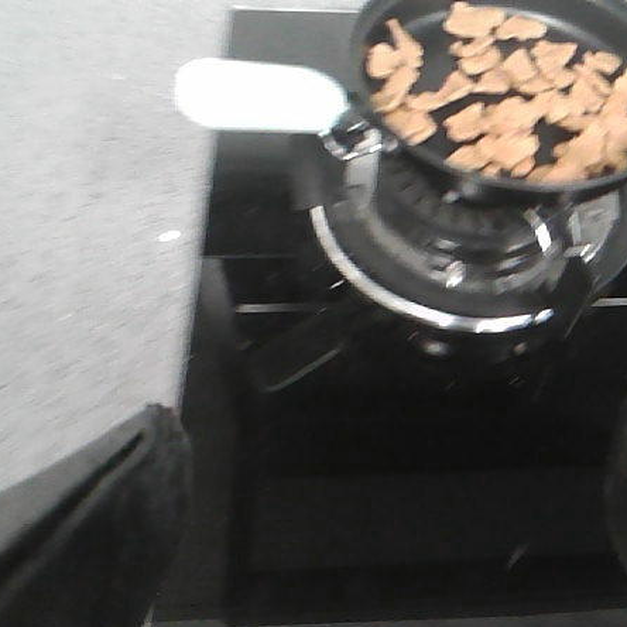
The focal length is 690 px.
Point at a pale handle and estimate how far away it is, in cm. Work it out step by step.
Position in the image: (226, 95)
Edges: (176, 90), (347, 105)
Span in the image = sqrt((347 - 176)^2 + (105 - 90)^2) = 172 px
Physical span ≈ 6.6 cm
Distance = focal length * physical span / span in the image = 690 * 6.6 / 172 = 26.5 cm
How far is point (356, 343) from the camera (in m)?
0.338
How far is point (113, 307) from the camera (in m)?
0.341
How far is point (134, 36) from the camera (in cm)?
45.5
